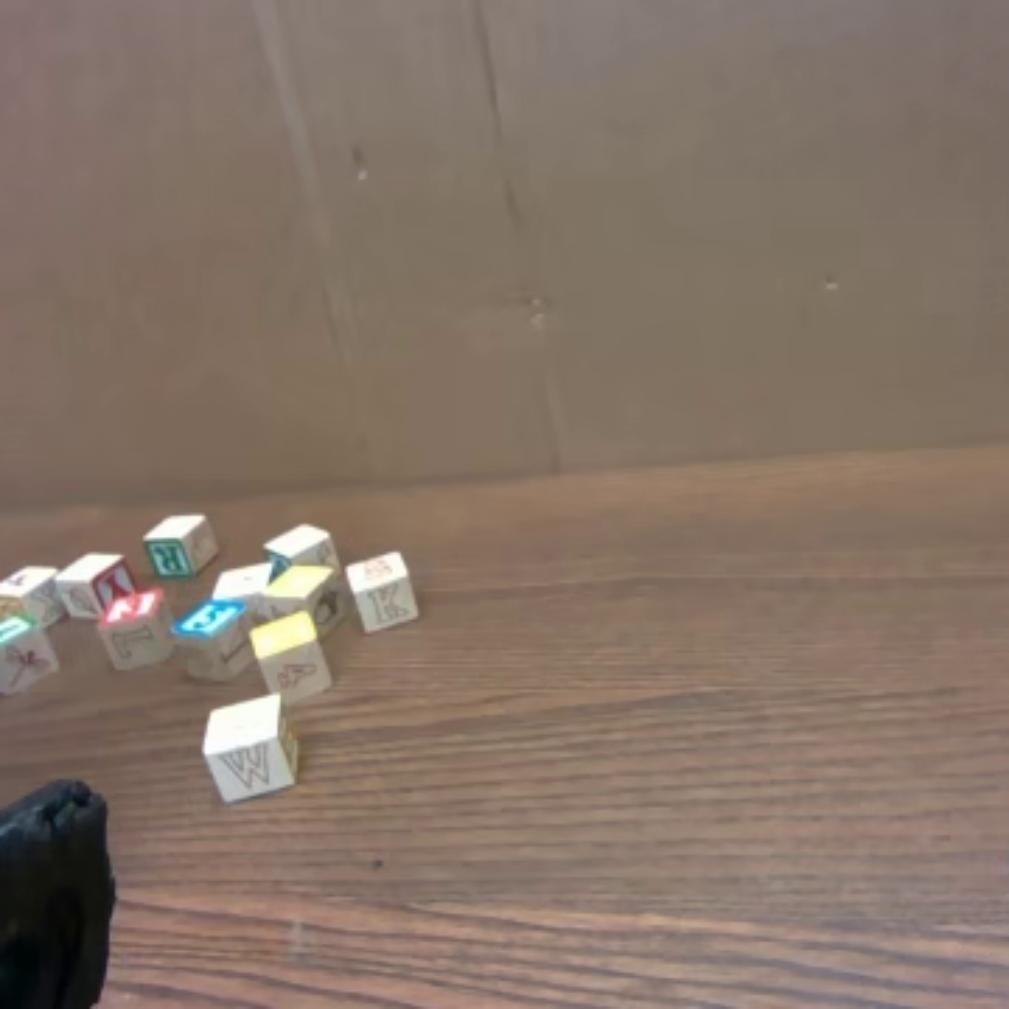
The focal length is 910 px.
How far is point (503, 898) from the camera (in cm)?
32.1
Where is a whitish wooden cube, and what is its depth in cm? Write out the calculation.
Pixel: (250, 744)
Edges: (239, 706), (263, 795)
Size in pixels = sqrt((263 - 239)**2 + (795 - 706)**2) = 92 px
True size ~ 3.9 cm
Distance from the camera = focal length * true size / size in pixels = 910 * 3.9 / 92 = 38.6 cm
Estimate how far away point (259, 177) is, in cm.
61.4
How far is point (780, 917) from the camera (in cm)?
29.6
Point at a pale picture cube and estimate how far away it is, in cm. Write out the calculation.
Pixel: (376, 575)
Edges: (373, 557), (391, 622)
Size in pixels = sqrt((391 - 373)**2 + (622 - 557)**2) = 67 px
True size ~ 3.7 cm
Distance from the camera = focal length * true size / size in pixels = 910 * 3.7 / 67 = 50.3 cm
